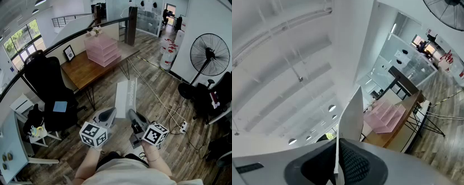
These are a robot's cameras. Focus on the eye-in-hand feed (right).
In this image, the depth of the point at (x=331, y=49) is roughly 3.25 m.
The distance from the point at (x=385, y=52) to the point at (x=331, y=49) is 2.52 m.
The distance from the camera to the point at (x=304, y=25) is 1.85 m.
